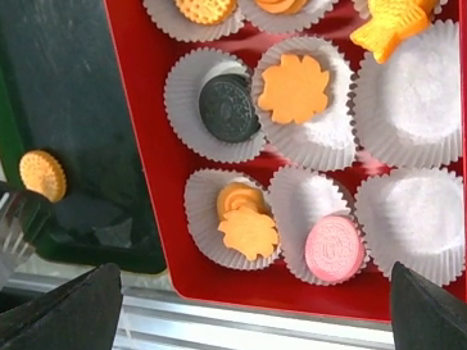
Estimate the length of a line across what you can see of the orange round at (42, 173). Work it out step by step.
Physical size ≈ 4.9 cm
Edges: (19, 161), (66, 186)
Apparent size = √((66 − 19)² + (186 − 161)²) = 53 px
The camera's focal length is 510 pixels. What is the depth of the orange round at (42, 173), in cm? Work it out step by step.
Distance = focal length × physical size ÷ apparent size = 510 × 4.9 ÷ 53 = 47.2 cm
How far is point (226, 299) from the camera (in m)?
0.341
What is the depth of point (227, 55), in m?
0.311
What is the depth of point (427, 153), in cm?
28.9
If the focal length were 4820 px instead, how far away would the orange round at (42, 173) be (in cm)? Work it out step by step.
Distance = focal length × physical size ÷ apparent size = 4820 × 4.9 ÷ 53 = 445.6 cm
